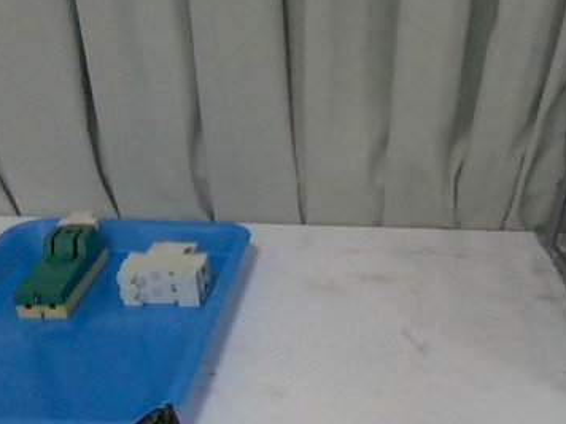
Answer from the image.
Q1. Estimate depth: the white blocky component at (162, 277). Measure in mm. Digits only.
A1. 597

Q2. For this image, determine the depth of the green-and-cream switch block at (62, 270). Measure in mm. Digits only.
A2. 608

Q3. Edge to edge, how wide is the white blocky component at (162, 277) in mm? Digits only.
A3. 85

